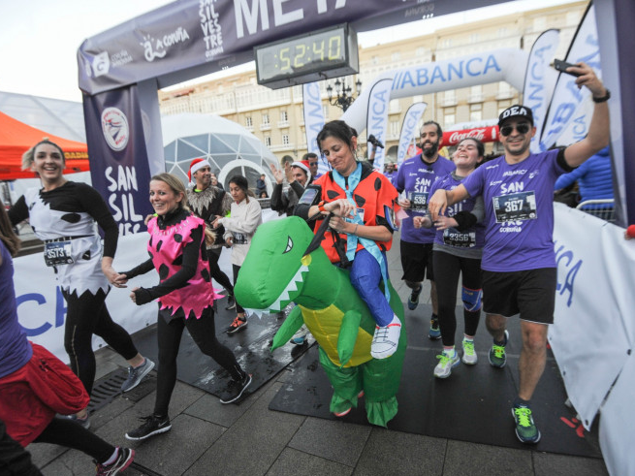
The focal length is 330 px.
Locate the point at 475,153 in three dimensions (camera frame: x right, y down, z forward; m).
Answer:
(1.44, -0.77, 2.90)

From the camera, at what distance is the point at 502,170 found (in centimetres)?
223

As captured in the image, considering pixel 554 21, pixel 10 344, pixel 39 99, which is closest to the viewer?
pixel 10 344

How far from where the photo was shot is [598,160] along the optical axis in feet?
9.97

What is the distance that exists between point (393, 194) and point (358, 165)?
300mm

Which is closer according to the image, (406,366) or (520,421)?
(520,421)

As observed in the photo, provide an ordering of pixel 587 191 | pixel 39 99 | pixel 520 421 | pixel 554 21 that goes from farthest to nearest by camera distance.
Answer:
pixel 554 21 → pixel 39 99 → pixel 587 191 → pixel 520 421

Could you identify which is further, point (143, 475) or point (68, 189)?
point (68, 189)

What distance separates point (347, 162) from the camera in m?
2.07

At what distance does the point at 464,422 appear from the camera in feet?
7.29

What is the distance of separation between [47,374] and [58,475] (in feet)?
3.47

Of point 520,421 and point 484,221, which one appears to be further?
point 484,221

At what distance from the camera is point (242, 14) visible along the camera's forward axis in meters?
3.53

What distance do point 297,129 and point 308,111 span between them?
113 feet

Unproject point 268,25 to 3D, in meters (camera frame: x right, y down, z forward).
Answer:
(-0.51, -2.23, 3.45)

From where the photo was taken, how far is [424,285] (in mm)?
4994

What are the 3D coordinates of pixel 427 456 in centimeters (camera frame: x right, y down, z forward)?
(68, 135, 200)

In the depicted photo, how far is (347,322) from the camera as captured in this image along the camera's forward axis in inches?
75.4

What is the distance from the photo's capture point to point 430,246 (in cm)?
343

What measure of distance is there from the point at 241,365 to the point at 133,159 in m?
3.34

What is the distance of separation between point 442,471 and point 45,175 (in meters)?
3.42

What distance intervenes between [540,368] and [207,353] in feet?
7.78

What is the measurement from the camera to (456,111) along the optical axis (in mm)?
35938
